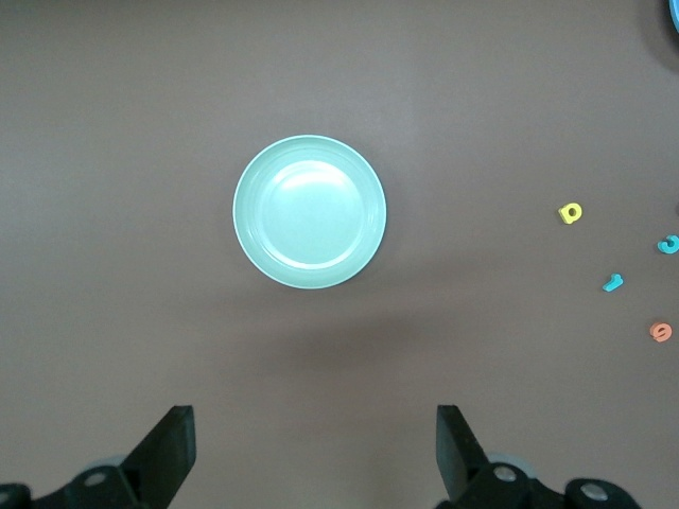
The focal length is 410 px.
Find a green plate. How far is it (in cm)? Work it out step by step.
Position in the image: (310, 206)
Endpoints: (233, 211), (385, 211)
Span in the image = 385 - 233 = 152 px
True span ~ 19.6 cm
Depth = focal length * true span / span in the image = 410 * 19.6 / 152 = 52.9 cm
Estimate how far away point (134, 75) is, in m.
0.528
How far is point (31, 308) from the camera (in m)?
0.575
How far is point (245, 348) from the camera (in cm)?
58.2
